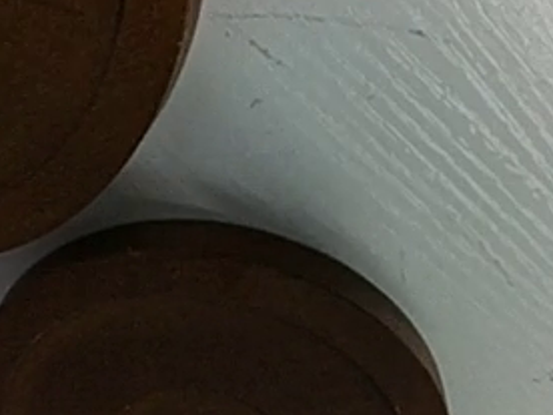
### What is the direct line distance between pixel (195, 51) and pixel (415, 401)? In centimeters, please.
8.1 cm

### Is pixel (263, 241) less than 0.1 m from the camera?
no

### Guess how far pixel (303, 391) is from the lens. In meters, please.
0.137 m

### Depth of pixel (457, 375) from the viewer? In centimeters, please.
14.1 cm

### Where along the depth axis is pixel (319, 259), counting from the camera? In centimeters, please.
12.9 cm

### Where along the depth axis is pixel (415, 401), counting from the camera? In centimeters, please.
13.4 cm

